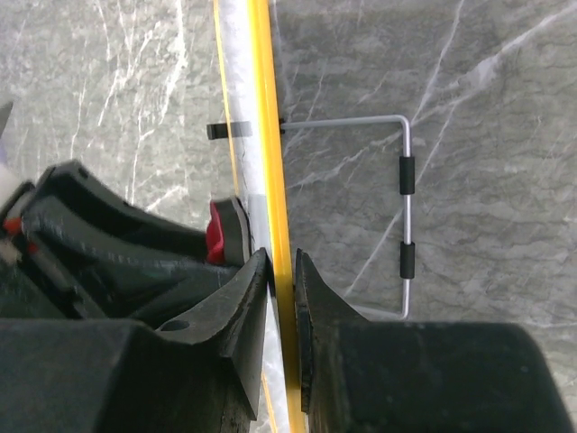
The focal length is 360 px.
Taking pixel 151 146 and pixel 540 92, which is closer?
pixel 540 92

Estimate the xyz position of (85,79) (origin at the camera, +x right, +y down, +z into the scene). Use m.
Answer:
(-0.262, -0.168, 0.436)

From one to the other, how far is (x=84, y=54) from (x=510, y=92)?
0.458 metres

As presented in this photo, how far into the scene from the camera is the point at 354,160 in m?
0.268

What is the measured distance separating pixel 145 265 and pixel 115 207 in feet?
0.163

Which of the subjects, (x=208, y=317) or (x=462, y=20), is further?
(x=462, y=20)

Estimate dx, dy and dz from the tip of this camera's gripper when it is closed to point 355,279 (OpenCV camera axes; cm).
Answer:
(5.5, 3.5, 14.4)

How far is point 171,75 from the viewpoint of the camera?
0.352 metres

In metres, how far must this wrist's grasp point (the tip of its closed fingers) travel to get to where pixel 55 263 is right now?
0.112

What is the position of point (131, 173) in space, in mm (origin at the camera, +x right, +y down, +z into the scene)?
(-201, -50, 430)

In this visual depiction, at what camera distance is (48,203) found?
0.574 feet

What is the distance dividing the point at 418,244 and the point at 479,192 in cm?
5.5

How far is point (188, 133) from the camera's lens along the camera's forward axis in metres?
0.358

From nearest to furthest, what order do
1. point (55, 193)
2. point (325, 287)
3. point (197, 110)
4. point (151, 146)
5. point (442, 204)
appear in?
point (325, 287) < point (55, 193) < point (442, 204) < point (197, 110) < point (151, 146)

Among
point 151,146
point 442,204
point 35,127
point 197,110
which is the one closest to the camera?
point 442,204

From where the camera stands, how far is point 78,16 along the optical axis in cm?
41.2

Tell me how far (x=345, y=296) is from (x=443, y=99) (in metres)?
0.171

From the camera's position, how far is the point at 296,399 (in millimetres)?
118

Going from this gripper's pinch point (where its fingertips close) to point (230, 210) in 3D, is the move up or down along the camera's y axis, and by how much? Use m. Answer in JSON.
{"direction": "up", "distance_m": 0.021}

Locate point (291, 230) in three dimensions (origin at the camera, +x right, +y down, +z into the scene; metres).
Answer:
(-0.004, 0.014, 0.315)

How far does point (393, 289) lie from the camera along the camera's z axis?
0.277 metres

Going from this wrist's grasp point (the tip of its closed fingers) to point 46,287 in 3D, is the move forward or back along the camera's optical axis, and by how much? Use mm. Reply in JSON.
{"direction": "forward", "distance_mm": 22}

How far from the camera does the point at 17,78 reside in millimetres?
531

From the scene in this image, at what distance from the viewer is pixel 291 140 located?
0.294m

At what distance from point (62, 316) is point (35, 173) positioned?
1.700ft

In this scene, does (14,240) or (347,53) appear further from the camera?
(347,53)

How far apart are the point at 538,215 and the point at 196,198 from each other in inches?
11.82
